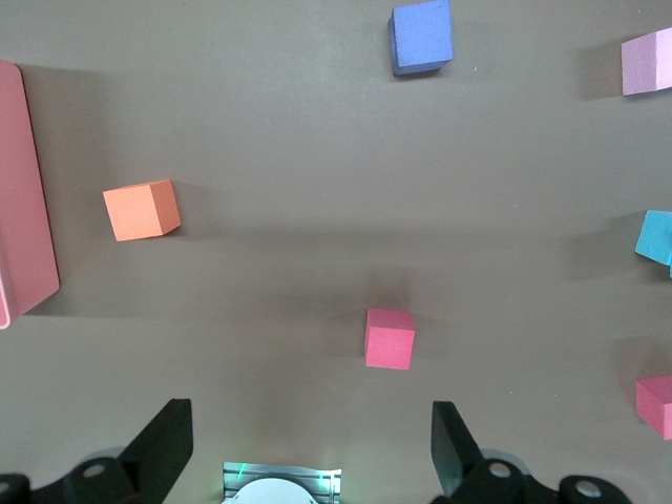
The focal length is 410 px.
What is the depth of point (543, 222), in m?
0.54
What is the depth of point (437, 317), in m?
0.58
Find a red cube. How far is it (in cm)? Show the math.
Pixel: (389, 339)
Edges: (387, 367), (391, 310)
Size in pixels = √((391 - 387)² + (367 - 310)²) = 57 px
Real size ≈ 7.9 cm
Distance from the camera = focal length × real size / size in pixels = 410 × 7.9 / 57 = 56.8 cm
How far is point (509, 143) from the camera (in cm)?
51.1
